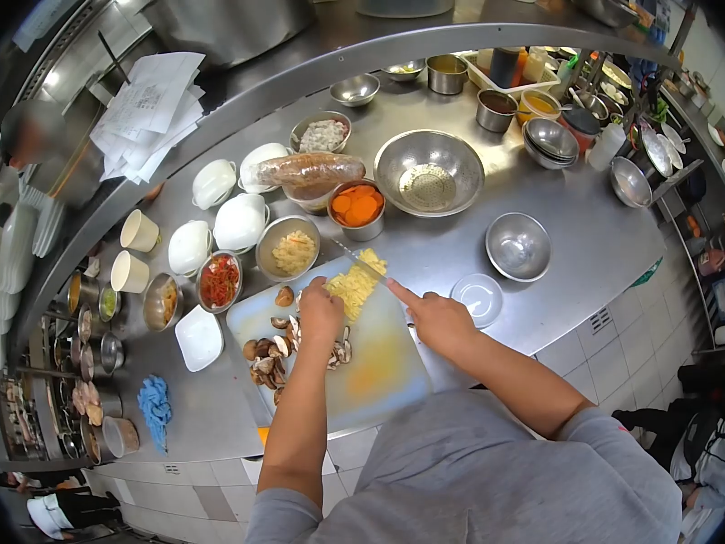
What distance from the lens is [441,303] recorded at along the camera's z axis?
414 mm

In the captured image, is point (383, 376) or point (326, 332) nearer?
point (326, 332)

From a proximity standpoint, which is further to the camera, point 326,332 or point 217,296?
point 217,296

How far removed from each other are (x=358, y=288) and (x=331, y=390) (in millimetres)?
217

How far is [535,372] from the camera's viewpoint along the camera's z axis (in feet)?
1.041

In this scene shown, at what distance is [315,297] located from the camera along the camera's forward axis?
0.474m

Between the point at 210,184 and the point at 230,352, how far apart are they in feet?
1.571

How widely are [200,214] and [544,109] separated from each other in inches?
47.57

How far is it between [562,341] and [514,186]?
1119mm

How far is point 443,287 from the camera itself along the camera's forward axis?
0.572 m

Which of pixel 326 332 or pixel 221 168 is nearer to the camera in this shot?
pixel 326 332

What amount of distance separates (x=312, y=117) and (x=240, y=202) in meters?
0.323

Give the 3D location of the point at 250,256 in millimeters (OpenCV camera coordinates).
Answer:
(-291, -41, 688)

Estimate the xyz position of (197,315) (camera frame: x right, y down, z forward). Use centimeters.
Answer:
(-41.9, 11.0, 61.5)

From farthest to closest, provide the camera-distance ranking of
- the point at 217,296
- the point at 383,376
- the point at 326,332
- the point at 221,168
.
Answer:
the point at 221,168, the point at 217,296, the point at 383,376, the point at 326,332

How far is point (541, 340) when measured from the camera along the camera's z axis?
511mm

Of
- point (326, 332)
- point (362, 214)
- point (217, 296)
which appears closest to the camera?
point (326, 332)

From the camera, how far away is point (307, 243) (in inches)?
25.27

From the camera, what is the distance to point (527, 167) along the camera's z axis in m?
0.651

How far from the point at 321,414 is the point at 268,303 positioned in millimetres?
288

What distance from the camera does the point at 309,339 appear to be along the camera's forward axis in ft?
1.439

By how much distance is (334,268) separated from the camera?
0.611 metres

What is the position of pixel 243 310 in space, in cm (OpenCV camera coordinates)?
(-27.6, 8.8, 60.4)
